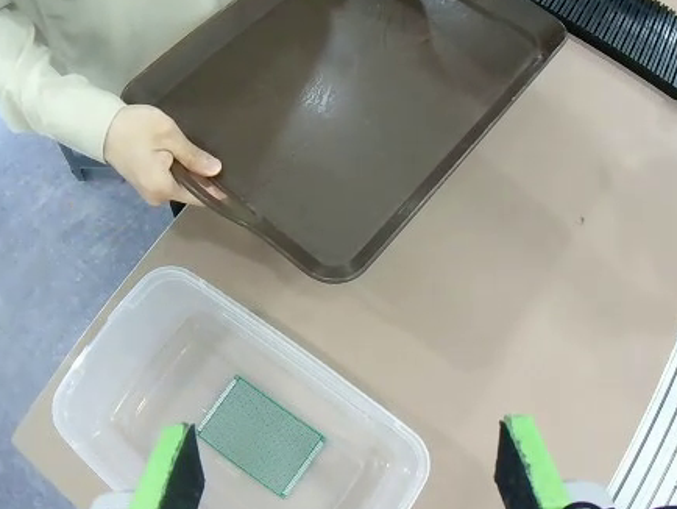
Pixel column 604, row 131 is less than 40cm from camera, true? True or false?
False.
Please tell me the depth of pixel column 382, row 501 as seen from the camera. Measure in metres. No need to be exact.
0.53m.
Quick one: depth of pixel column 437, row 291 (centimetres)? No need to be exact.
63cm.
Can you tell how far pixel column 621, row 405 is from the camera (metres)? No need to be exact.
0.58m.
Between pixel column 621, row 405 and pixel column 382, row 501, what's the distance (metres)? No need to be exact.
0.30m.
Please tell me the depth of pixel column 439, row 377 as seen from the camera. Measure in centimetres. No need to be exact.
59cm.
